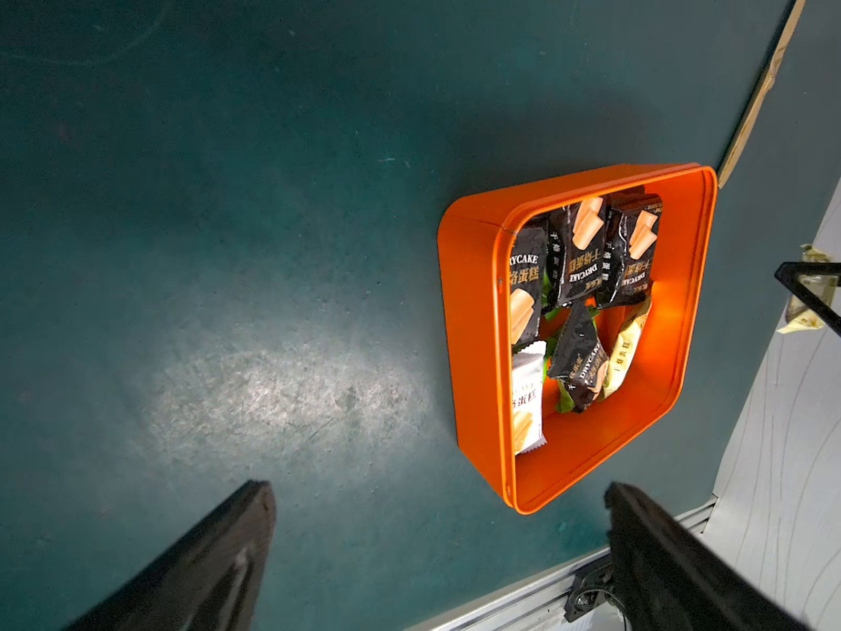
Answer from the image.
Work out how far left or right the black packet at (573,264) is from the claw. Roughly is fine.
8cm to the right

Along the approach axis only, how far from the fingertips to the black packet at (573,264)? Roughly is fine.
approx. 14cm

